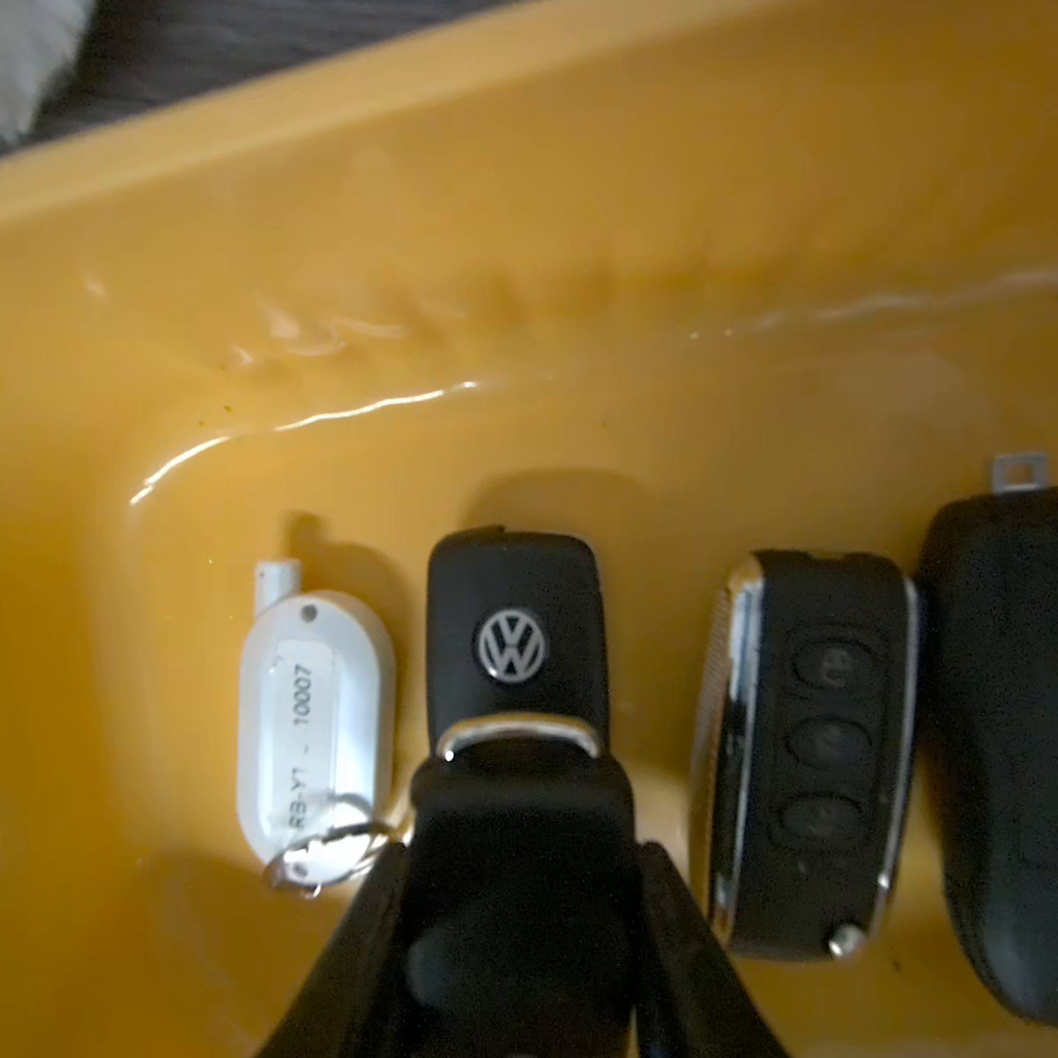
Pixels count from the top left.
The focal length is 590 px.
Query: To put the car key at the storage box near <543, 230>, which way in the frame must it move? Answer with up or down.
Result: up
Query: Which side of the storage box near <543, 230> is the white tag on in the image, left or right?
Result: left
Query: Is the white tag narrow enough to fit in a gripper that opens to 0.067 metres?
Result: yes
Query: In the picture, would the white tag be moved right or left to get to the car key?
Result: right
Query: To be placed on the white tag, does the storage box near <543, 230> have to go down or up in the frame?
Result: down
